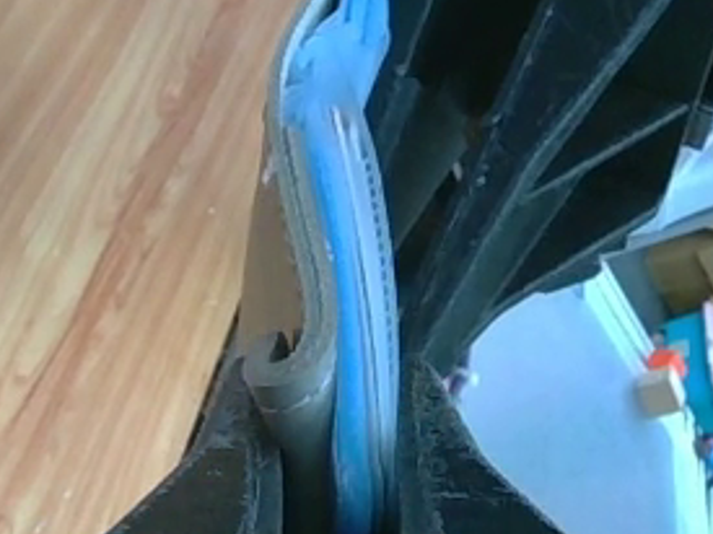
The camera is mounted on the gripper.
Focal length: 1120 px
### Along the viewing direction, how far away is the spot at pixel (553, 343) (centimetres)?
79.7 cm

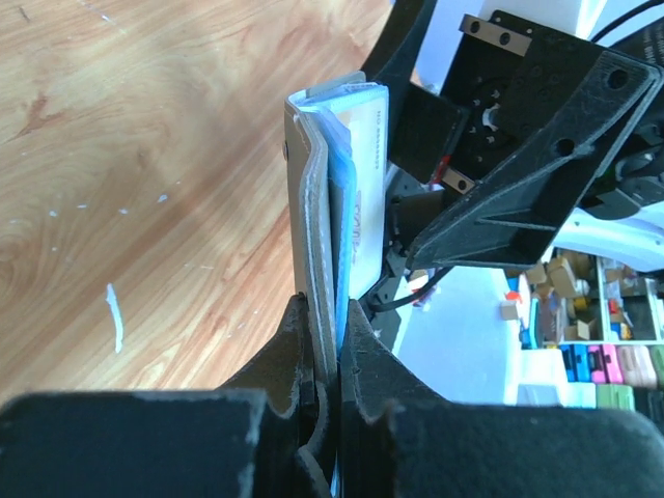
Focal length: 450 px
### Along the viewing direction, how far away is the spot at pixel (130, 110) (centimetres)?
24.3 cm

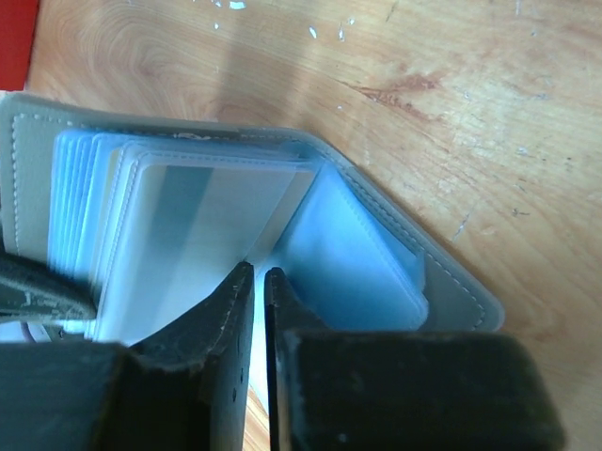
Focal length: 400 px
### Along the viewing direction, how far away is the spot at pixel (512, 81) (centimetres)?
9.4 cm

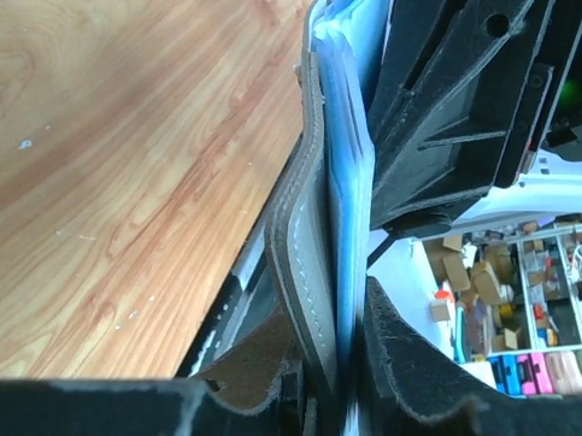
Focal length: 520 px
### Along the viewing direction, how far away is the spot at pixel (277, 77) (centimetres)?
49.0 cm

